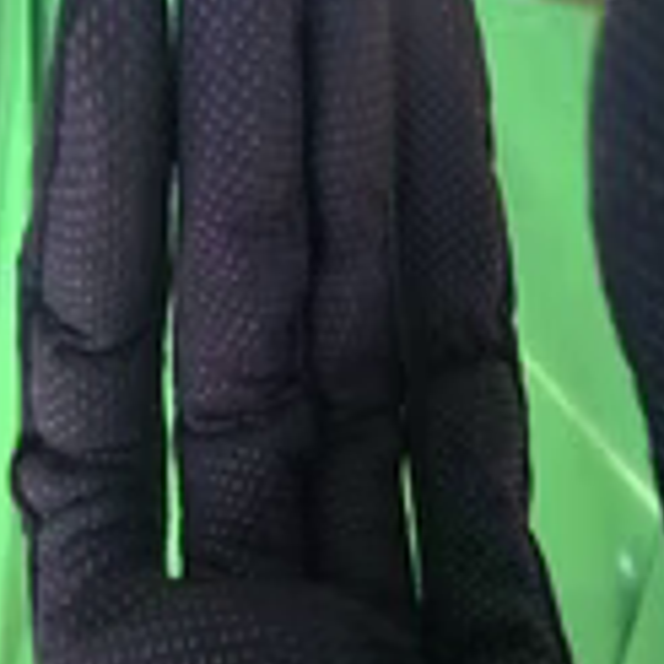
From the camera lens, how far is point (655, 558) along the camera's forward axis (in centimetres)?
123.4

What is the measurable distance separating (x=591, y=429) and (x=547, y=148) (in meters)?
0.31

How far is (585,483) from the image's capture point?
1186 millimetres

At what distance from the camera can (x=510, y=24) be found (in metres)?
1.08

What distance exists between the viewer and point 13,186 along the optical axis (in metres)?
1.10

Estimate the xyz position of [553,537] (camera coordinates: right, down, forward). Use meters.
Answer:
(0.419, 0.218, 1.189)

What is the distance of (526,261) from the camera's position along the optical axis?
3.700 ft

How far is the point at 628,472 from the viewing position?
119.8cm

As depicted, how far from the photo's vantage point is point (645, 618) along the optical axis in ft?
4.14

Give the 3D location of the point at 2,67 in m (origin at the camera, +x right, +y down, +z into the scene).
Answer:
(-0.610, -0.275, 1.086)

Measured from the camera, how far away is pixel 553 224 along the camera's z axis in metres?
1.12

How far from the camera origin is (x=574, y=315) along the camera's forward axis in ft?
3.77

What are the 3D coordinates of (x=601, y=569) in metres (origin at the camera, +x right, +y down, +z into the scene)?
(0.518, 0.256, 1.206)
